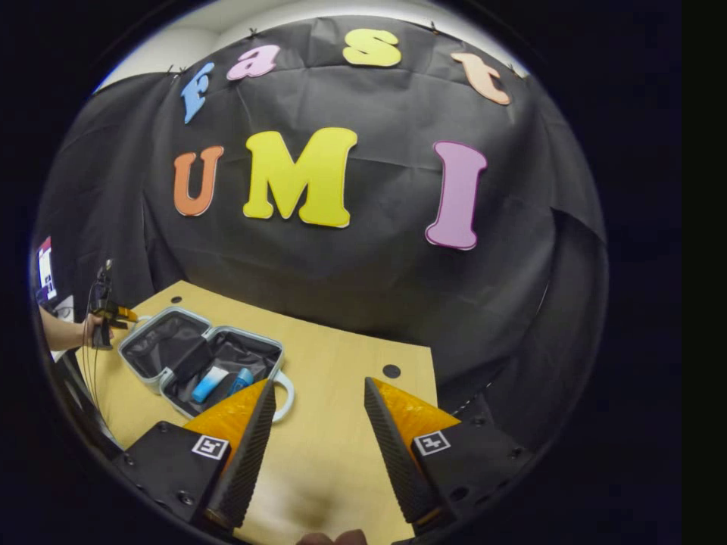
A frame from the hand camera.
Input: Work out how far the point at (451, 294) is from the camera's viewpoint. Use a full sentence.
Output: The estimated depth of the point at (451, 294) from the camera is 0.799 meters.
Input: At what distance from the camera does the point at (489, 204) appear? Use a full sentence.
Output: The range from the camera to the point at (489, 204) is 0.685 meters.
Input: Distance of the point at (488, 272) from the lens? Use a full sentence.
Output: From the lens, the point at (488, 272) is about 0.756 meters away.
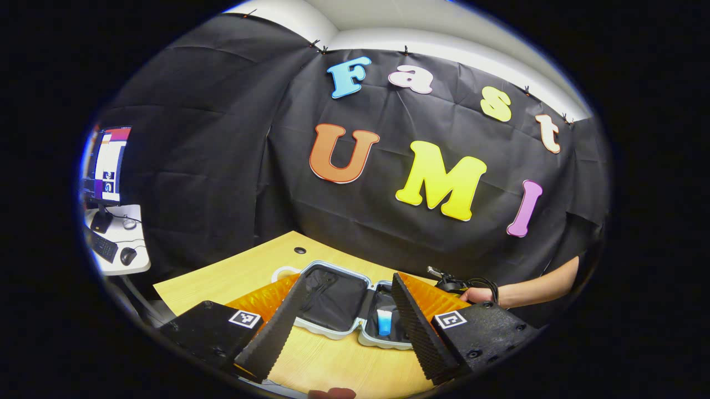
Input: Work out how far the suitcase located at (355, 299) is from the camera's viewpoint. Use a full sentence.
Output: The estimated depth of the suitcase located at (355, 299) from the camera is 0.437 meters.
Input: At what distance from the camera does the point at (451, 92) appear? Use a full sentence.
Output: The range from the camera to the point at (451, 92) is 0.594 meters.
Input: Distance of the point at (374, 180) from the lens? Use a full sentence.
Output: From the lens, the point at (374, 180) is about 0.718 meters away.
